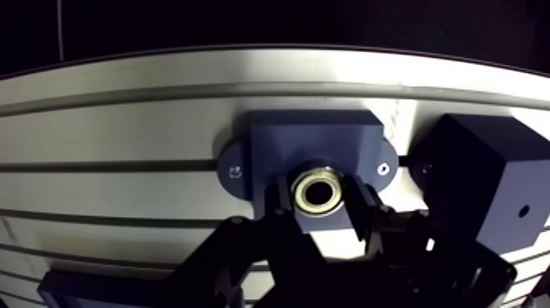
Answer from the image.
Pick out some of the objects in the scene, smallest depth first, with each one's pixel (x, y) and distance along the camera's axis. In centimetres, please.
dark blue block: [487, 180]; 14.3 cm
dark blue block: [281, 141]; 17.1 cm

